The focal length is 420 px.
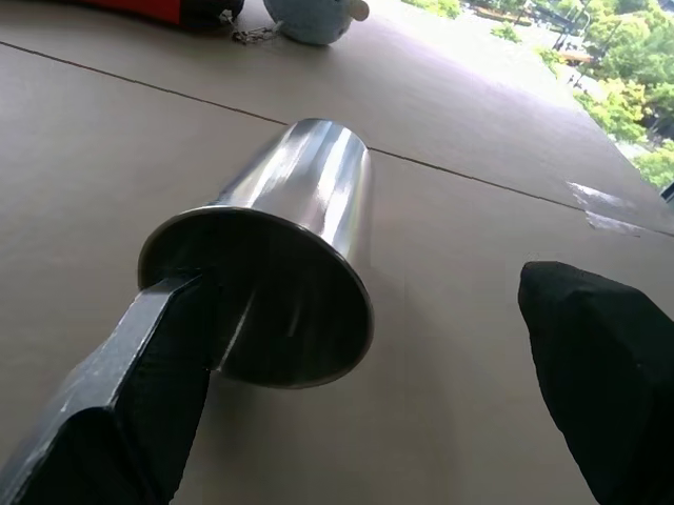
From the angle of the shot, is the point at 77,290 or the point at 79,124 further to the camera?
the point at 79,124

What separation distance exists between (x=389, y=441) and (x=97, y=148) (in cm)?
16.1

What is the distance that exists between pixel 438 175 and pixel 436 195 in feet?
0.08

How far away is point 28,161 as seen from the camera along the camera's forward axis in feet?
0.52

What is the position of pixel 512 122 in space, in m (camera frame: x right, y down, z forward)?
(0.168, -0.122, 0.386)

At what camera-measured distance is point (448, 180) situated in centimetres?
25.9

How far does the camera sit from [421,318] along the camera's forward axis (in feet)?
0.53

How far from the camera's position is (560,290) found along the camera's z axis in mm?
80

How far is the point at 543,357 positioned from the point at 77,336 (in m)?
0.12

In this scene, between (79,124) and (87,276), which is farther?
(79,124)

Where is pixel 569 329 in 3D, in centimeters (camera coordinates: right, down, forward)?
(4.3, 1.4, 7.5)

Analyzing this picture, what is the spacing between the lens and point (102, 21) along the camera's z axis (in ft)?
0.87

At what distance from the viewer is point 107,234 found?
0.469ft

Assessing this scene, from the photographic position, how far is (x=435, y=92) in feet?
1.24

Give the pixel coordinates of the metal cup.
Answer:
(300,205)

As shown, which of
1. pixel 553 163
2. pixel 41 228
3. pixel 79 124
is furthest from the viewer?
pixel 553 163

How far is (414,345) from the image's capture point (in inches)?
5.84

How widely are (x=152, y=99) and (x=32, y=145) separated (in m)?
0.07
